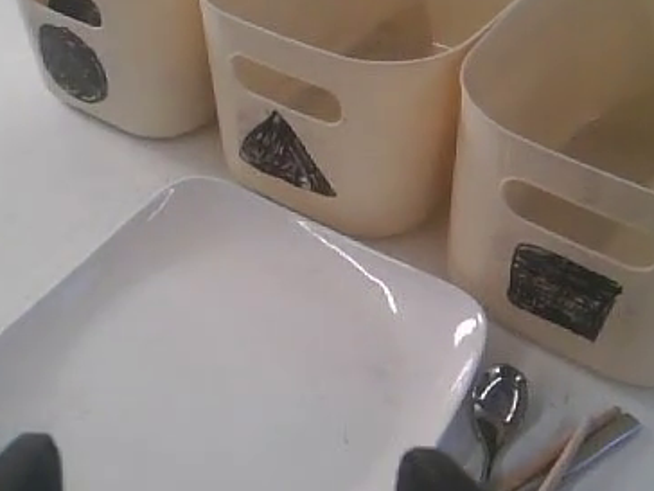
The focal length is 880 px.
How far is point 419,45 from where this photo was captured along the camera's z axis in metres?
0.710

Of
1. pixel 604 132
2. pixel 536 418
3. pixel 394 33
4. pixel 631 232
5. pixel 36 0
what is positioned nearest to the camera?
pixel 631 232

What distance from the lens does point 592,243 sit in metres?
0.449

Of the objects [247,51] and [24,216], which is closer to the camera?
[247,51]

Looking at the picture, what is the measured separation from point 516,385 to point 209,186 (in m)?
0.225

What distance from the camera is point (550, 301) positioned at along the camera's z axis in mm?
480

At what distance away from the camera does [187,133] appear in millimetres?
635

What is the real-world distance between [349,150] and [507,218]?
0.101 metres

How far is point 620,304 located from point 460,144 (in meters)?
0.110

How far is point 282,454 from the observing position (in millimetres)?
456

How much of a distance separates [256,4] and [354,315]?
22.2 cm

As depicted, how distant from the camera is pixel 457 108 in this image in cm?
49.7

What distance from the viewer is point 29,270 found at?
544 mm

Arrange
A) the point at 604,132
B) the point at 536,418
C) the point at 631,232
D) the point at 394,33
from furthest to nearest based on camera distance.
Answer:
1. the point at 394,33
2. the point at 604,132
3. the point at 536,418
4. the point at 631,232

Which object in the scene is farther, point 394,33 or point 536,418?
point 394,33

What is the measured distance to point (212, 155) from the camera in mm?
620

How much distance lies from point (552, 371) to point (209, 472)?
0.643 feet

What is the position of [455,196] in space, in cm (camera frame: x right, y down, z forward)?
(7.0, -2.6, 49.7)

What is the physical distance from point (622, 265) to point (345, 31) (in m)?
0.338

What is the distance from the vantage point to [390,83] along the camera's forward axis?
465 mm

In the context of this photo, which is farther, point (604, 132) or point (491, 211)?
point (604, 132)

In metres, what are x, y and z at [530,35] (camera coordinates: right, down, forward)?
(0.114, -0.119, 0.526)

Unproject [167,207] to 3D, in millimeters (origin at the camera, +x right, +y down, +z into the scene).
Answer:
(-102, -24, 560)
